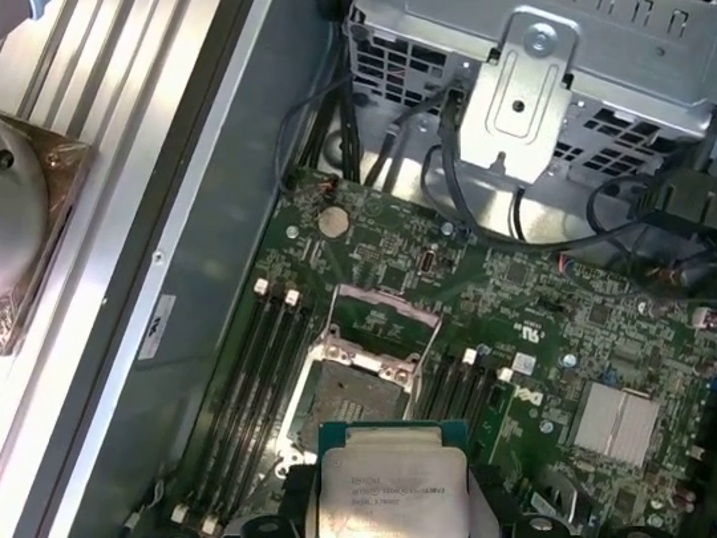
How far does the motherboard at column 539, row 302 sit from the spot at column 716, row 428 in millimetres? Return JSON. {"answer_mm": 132}
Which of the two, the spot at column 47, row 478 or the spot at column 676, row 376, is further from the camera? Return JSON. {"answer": "spot at column 676, row 376"}
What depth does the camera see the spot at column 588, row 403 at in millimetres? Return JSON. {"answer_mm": 318}
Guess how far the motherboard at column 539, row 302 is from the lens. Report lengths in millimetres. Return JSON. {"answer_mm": 335}
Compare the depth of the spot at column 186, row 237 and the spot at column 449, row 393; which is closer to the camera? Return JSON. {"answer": "spot at column 186, row 237"}
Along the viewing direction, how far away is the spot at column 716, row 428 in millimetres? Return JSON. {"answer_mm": 317}
